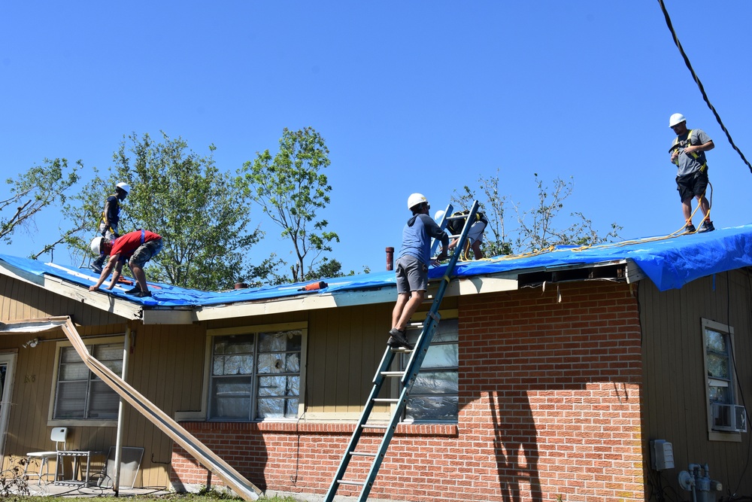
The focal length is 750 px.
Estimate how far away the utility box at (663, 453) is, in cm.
793.0
